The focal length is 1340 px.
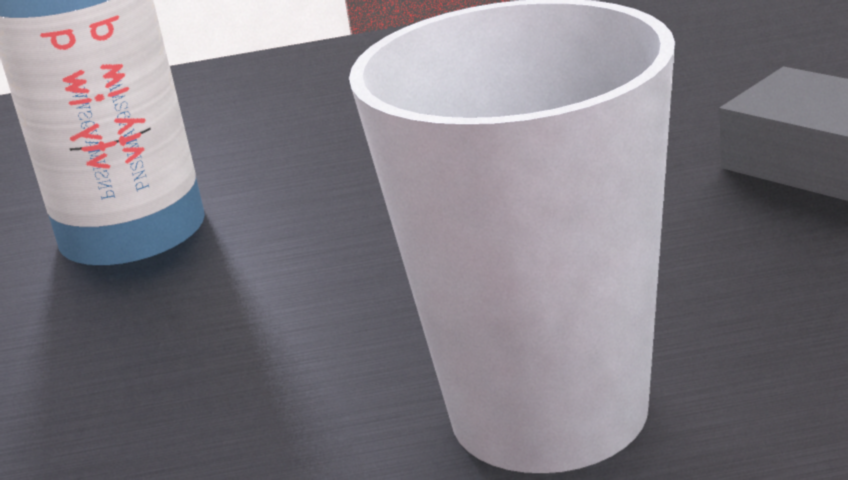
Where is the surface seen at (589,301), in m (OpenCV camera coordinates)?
(0.037, 0.014, 0.298)

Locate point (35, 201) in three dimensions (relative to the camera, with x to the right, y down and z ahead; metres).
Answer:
(-0.147, -0.015, 0.506)

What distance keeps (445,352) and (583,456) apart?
0.043 meters

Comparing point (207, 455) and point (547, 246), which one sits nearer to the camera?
point (547, 246)

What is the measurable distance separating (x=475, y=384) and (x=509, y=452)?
0.021 meters

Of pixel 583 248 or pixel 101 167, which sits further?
pixel 101 167

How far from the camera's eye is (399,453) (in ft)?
1.118

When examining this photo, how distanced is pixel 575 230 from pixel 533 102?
6.2cm

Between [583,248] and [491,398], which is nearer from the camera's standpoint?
[583,248]

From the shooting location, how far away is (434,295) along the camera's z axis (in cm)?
30.8

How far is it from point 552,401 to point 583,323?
23mm

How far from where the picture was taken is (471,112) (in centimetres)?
33.9

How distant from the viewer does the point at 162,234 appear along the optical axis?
1.488 feet

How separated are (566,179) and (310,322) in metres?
0.145

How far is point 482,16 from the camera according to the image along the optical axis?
0.331 m

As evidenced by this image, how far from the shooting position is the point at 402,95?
0.325 m

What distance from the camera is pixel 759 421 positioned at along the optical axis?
1.091 ft

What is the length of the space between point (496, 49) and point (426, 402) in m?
0.096

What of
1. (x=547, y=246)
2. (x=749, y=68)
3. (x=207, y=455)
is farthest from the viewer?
(x=749, y=68)

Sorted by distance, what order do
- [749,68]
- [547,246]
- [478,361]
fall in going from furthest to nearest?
[749,68] → [478,361] → [547,246]

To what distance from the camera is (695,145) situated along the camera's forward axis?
0.472 meters

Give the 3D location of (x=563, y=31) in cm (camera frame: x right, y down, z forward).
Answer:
(3.4, -5.1, 32.9)

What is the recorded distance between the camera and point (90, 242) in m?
0.450
